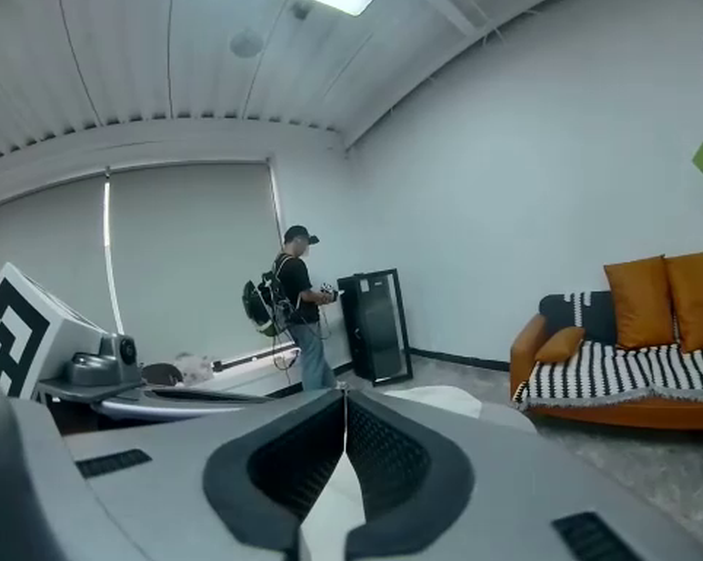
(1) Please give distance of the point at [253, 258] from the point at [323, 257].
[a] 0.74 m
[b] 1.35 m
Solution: [a]
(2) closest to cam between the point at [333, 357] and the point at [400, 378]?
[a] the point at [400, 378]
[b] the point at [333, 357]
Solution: [a]
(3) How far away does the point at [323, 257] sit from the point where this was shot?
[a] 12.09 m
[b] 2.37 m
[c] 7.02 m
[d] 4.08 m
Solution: [b]
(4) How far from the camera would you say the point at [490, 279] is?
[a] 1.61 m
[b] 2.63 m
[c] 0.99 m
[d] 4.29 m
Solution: [a]
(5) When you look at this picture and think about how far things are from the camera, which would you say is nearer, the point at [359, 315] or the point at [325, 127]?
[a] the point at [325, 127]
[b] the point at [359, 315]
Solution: [b]
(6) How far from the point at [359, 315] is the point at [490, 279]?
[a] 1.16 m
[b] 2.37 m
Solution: [a]
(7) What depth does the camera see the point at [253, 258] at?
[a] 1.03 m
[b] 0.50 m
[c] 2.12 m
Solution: [c]
